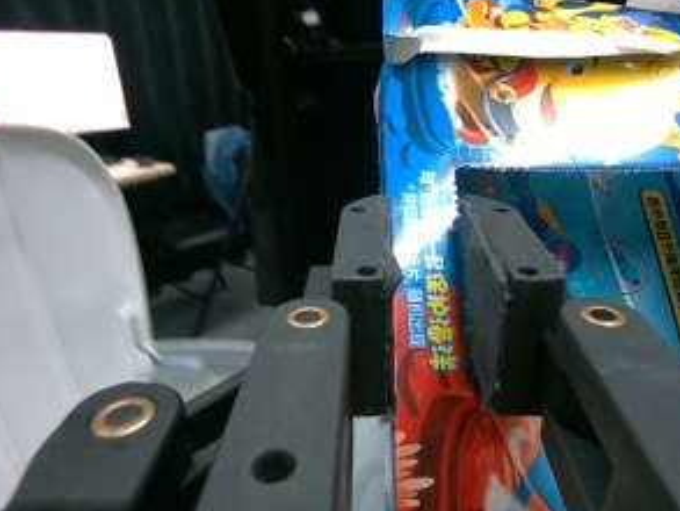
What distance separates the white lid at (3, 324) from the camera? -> Around 0.20 metres.
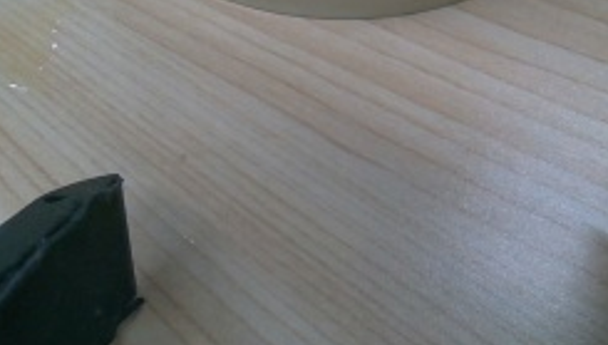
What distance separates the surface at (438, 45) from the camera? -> Around 0.12 metres.
